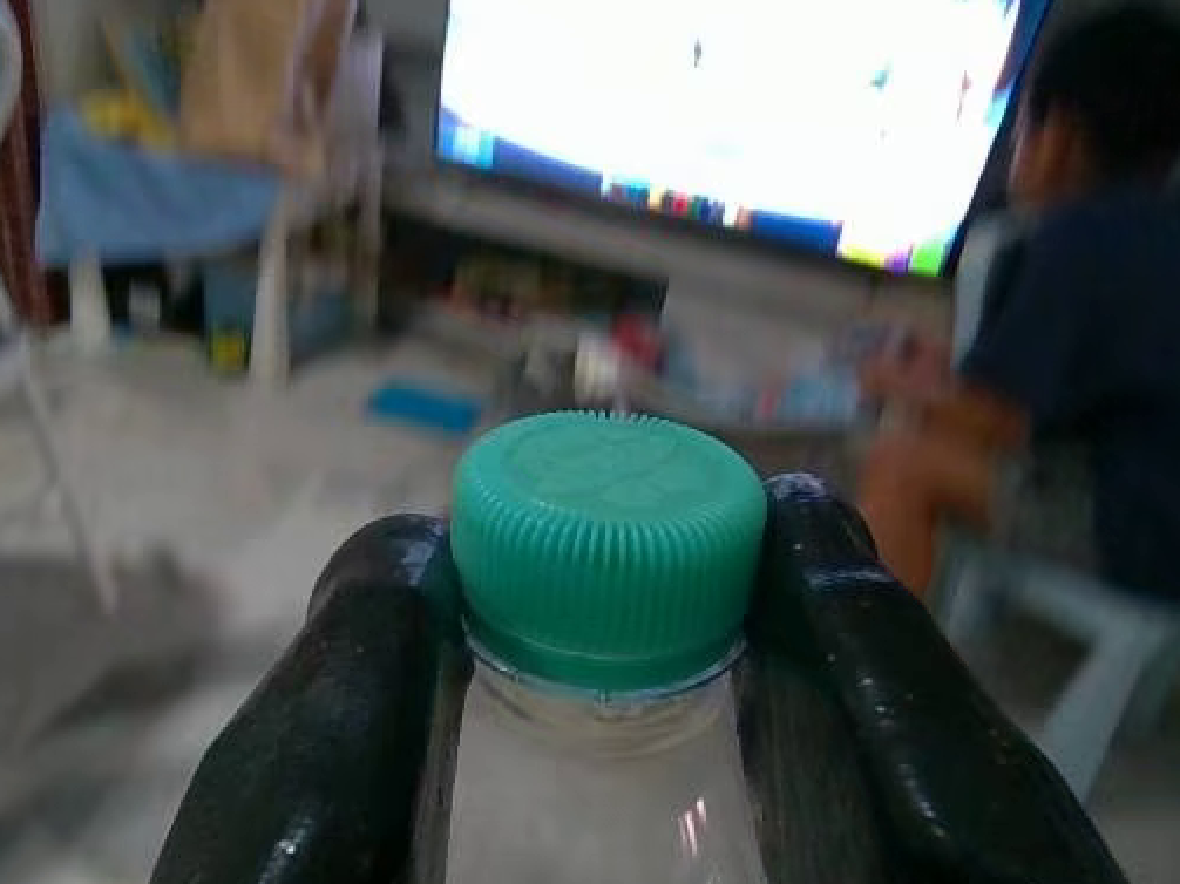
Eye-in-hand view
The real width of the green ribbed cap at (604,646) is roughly 2.7 centimetres.
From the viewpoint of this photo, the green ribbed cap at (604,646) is 8.0 centimetres away.
